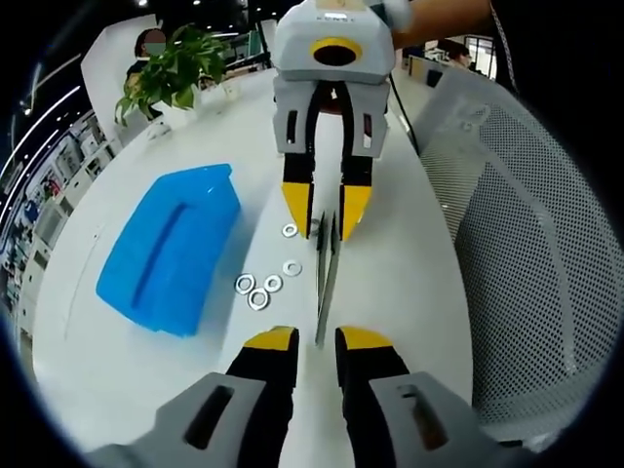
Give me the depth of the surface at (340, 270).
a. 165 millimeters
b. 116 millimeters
a.
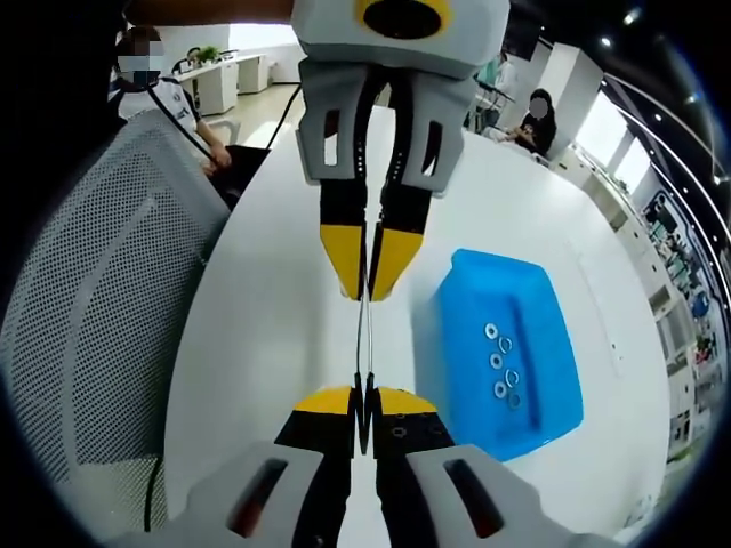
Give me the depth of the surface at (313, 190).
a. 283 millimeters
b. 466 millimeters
a.
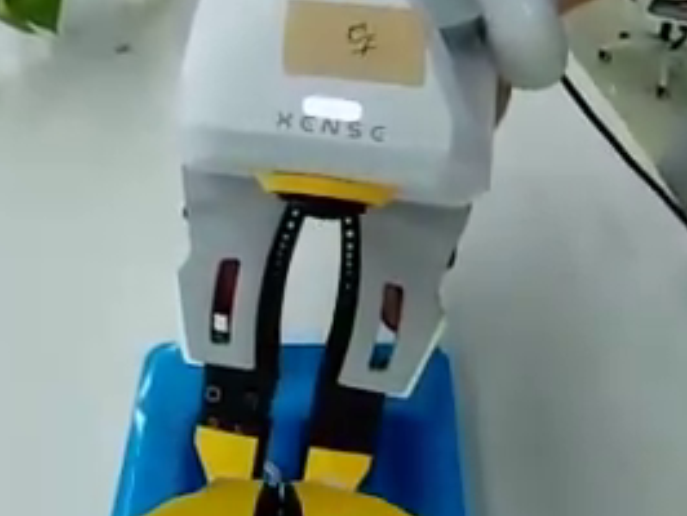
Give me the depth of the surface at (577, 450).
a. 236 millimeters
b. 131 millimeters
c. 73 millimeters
a.
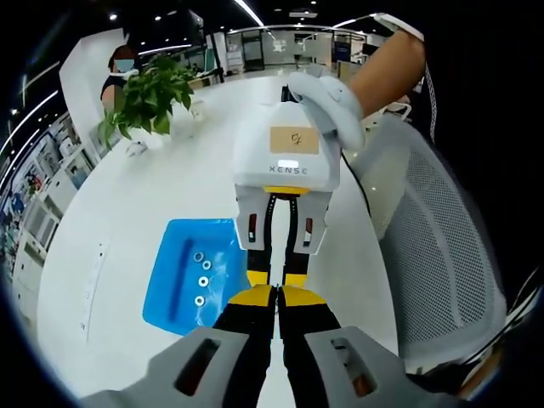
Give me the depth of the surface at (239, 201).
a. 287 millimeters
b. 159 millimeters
b.
